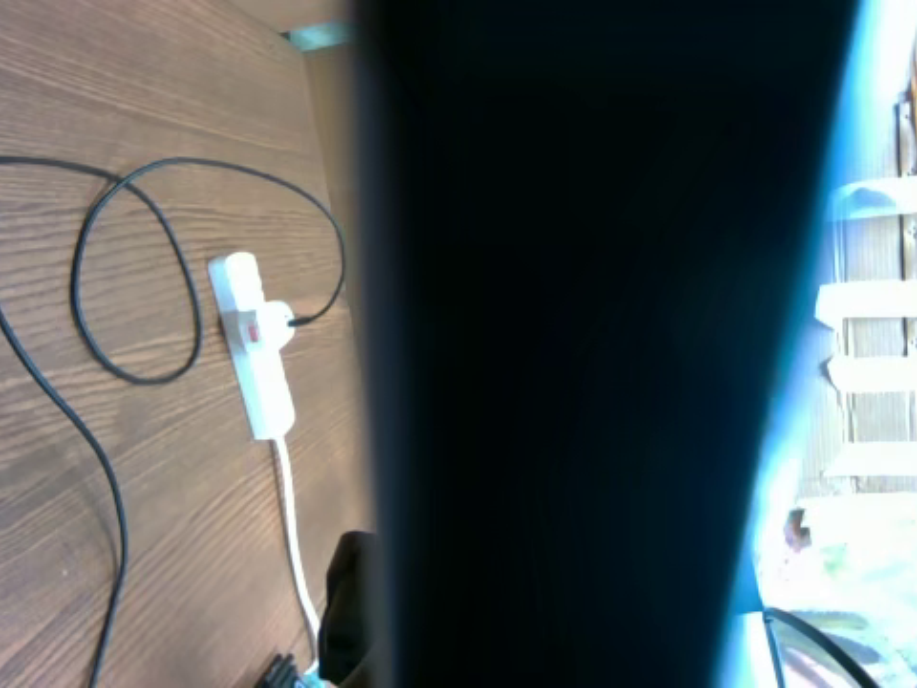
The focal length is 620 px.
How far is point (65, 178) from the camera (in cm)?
47.7
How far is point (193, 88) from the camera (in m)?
0.655
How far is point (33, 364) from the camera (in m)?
0.429
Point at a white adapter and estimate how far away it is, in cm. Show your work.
Position in the image: (256, 318)
Edge pixels: (239, 253), (288, 430)
Apparent size = √((288 - 239)² + (430 - 253)²) = 184 px
Actual size ≈ 20.5 cm
Distance from the camera = focal length × actual size / apparent size = 620 × 20.5 / 184 = 69.1 cm
